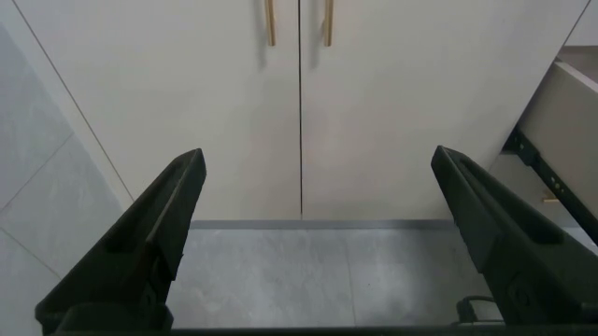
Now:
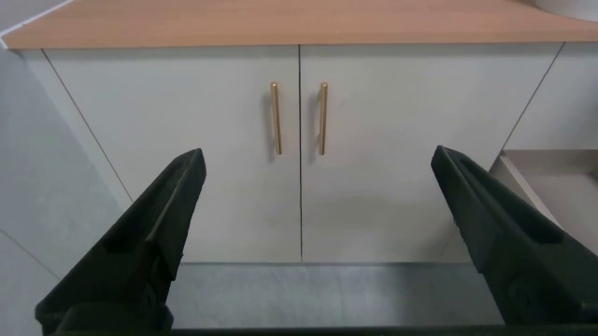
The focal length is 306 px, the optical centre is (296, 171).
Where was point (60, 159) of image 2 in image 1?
out of view
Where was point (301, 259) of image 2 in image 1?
[301, 217]
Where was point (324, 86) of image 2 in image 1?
out of view
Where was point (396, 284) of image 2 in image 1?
[412, 249]
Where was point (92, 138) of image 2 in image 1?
[27, 28]
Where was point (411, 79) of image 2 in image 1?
out of view
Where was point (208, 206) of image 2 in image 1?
[187, 138]
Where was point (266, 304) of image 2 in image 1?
[260, 271]
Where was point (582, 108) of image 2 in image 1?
out of view
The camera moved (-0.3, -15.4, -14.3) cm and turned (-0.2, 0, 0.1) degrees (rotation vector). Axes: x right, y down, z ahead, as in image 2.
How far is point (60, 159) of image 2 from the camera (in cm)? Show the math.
Match in image 1: out of view, so can't triangulate
Depth by eye ≈ 57.2 cm
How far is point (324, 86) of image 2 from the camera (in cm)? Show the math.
Match in image 1: out of view, so can't triangulate
Depth by eye ≈ 47.9 cm
